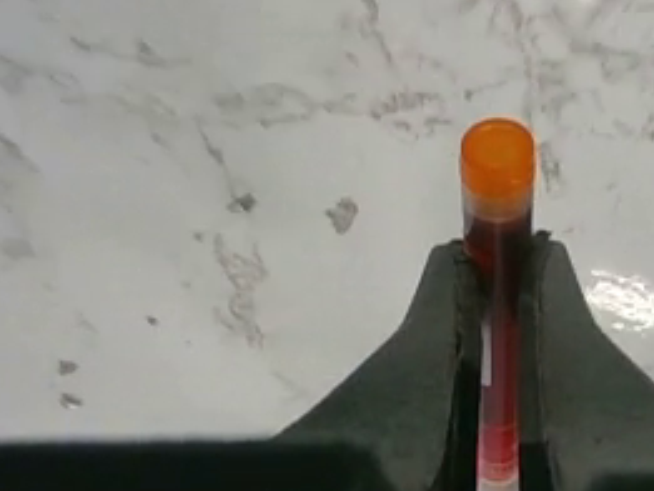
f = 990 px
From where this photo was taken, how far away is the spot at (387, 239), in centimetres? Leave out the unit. 26.1
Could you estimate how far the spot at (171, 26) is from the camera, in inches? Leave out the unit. 8.6
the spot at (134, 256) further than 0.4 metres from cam no
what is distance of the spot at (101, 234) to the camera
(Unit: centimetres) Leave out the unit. 25.5
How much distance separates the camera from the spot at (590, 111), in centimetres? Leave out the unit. 23.9
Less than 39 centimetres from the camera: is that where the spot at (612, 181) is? yes
